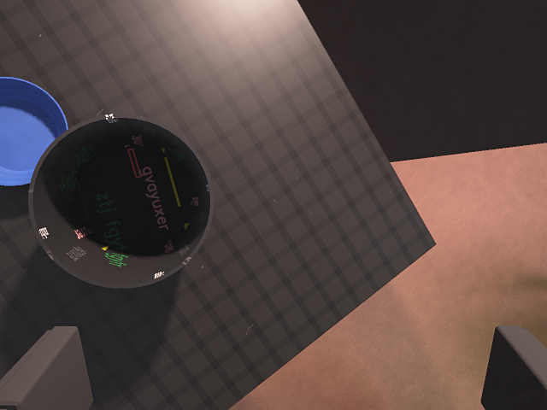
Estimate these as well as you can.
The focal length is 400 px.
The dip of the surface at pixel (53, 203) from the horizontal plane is 87 deg.
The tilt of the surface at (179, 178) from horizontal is 0 deg.
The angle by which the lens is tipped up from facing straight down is 15 deg.
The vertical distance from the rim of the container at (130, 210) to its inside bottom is 107 mm.
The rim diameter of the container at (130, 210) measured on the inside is 117 mm.
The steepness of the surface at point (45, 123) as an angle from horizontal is 0 deg.
